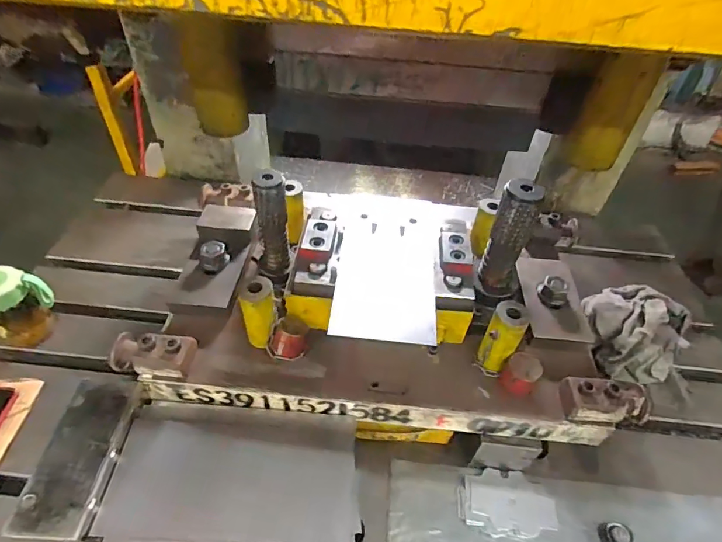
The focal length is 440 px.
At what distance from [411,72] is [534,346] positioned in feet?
1.308

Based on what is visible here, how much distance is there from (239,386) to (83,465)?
0.575 ft

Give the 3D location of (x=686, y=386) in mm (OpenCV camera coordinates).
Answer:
(527, 188, 716)

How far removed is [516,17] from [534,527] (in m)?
0.606

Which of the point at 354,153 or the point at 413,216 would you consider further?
the point at 354,153

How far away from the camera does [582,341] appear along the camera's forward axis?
1.847 ft

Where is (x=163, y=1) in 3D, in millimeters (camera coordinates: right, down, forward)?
(-54, -74, 121)

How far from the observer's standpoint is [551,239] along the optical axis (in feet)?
2.416

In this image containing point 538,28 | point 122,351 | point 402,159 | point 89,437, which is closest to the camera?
point 538,28

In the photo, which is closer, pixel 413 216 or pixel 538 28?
pixel 538 28

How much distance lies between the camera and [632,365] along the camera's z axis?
71.3 centimetres

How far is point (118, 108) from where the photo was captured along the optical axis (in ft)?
3.706

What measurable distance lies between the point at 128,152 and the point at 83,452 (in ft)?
3.107

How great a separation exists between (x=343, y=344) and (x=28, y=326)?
0.540 metres

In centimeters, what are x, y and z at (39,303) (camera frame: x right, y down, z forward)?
(-51.4, 5.2, 70.5)

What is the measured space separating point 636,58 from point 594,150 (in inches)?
2.77

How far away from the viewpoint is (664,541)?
21.61 inches

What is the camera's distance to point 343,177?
1.485 m

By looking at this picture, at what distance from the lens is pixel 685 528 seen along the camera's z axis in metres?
0.566

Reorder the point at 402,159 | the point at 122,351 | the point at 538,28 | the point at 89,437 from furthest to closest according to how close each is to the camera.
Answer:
the point at 402,159
the point at 122,351
the point at 89,437
the point at 538,28

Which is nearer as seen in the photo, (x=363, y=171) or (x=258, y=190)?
(x=258, y=190)

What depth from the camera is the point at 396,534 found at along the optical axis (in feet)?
1.790

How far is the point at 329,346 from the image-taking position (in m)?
0.556
